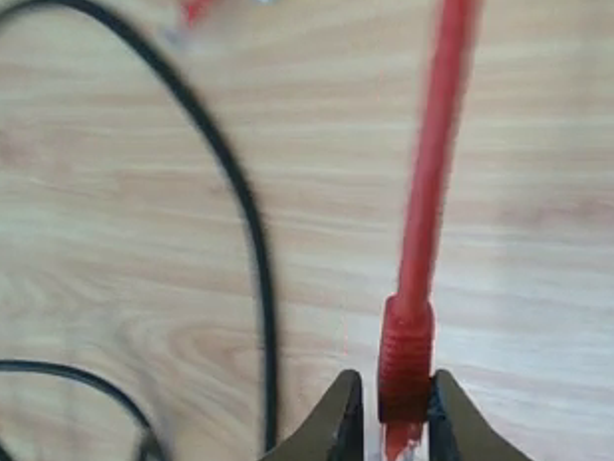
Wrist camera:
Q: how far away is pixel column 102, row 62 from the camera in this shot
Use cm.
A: ~37.6 centimetres.
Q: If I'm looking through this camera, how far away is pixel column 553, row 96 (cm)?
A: ~22.7 centimetres.
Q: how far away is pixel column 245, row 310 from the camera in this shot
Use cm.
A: ~31.9 centimetres.
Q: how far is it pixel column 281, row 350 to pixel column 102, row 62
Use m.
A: ~0.166 metres.
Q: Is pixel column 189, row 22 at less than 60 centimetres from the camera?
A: Yes.
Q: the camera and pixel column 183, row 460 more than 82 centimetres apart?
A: No.
